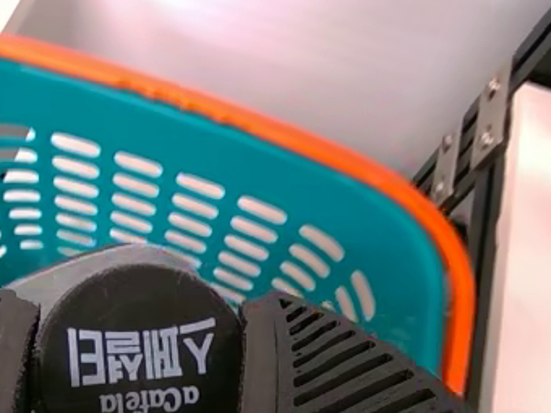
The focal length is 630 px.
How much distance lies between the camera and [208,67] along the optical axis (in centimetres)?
70.7

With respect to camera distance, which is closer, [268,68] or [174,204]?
[174,204]

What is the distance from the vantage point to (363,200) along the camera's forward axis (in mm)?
295

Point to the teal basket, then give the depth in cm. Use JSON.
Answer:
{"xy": [4, 83], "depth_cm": 28.9}

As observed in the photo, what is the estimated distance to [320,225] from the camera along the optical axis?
32.1 cm

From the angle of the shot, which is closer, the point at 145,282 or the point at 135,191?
the point at 145,282

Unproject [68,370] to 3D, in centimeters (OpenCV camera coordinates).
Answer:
(-3.6, 2.8, 10.4)

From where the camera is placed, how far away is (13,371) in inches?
3.67

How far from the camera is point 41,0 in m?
0.669

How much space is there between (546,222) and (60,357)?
316 mm

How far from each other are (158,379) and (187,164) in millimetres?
218

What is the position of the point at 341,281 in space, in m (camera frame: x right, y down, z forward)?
(0.033, 0.038, 0.330)

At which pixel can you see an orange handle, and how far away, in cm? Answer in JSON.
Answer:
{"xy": [232, 117], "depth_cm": 29.6}

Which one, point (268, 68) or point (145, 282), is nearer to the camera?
point (145, 282)

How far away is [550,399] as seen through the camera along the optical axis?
312 millimetres

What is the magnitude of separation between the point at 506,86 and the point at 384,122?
0.993ft

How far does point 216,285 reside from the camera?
0.396 meters

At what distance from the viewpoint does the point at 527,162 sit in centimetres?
38.0

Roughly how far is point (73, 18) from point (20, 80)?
0.434 metres
